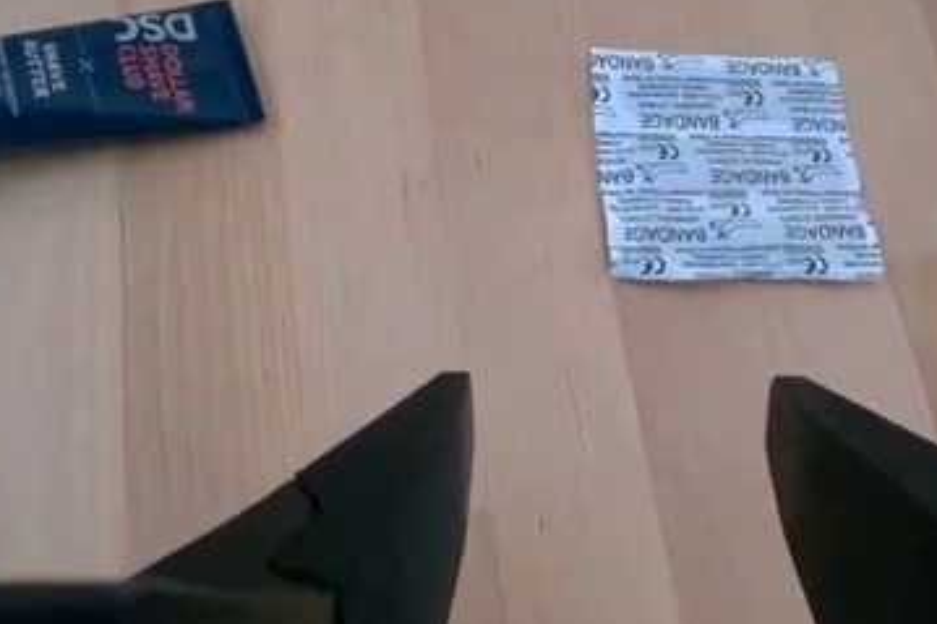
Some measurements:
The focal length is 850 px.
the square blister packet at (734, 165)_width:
9 centimetres
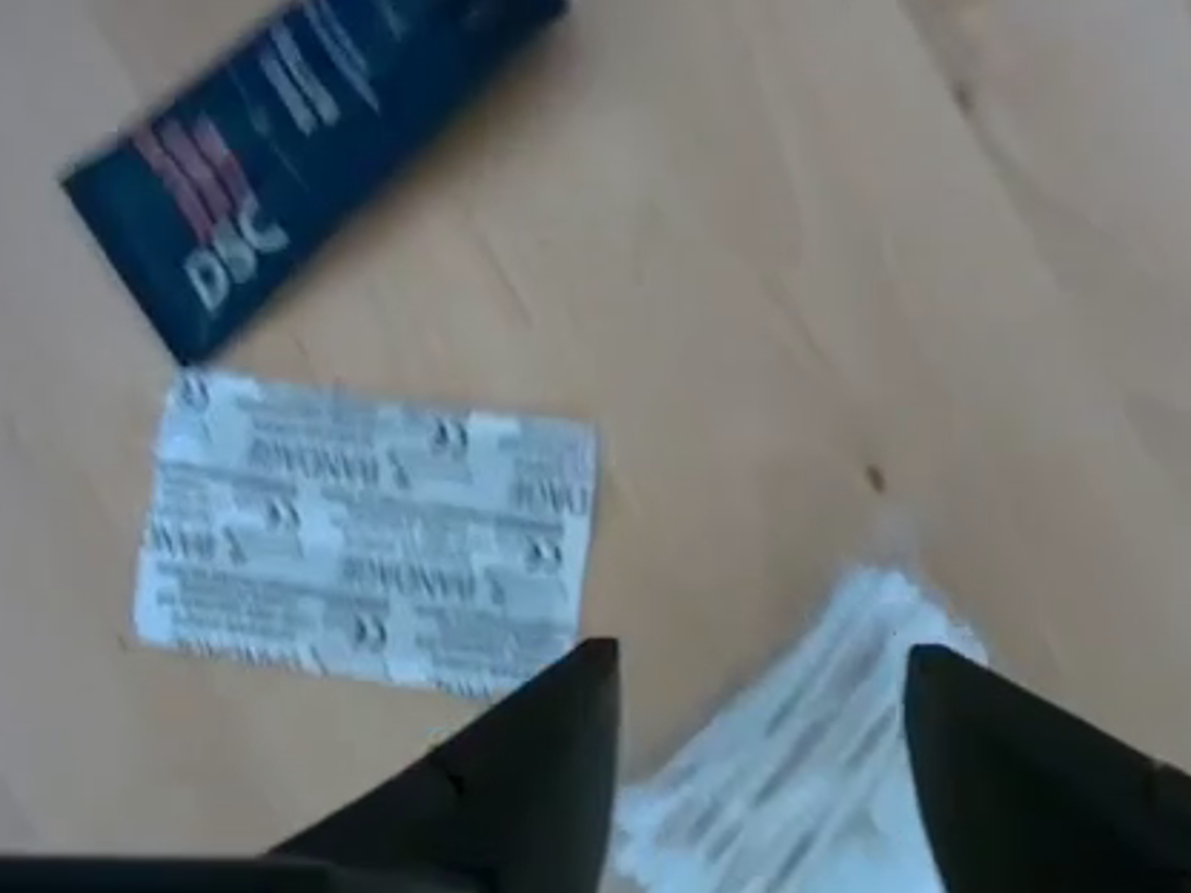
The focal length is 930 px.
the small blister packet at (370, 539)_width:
6 centimetres
